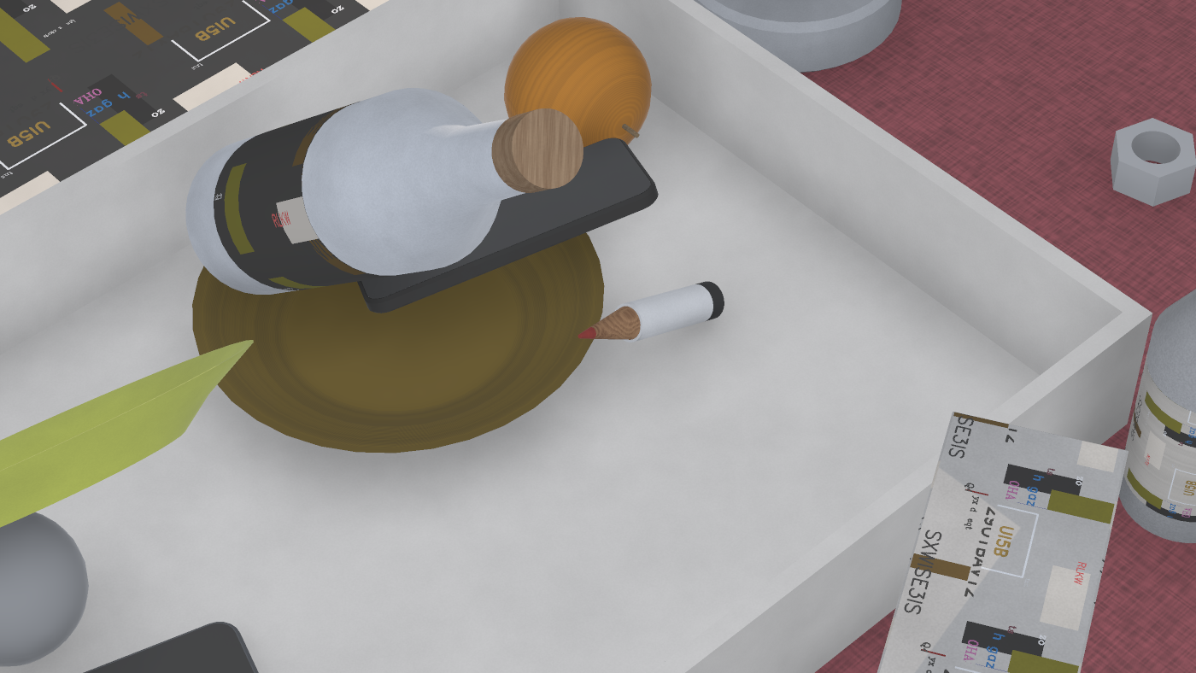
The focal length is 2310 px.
Looking at the marker located at column 659, row 313 and the bottle located at column 369, row 190, the one further back is the marker.
Looking at the spot at column 697, row 578 and the nut located at column 1157, row 149, the one further back is the nut located at column 1157, row 149.
Looking at the spot at column 462, row 441 and the spot at column 115, row 139, the one further back is the spot at column 115, row 139.
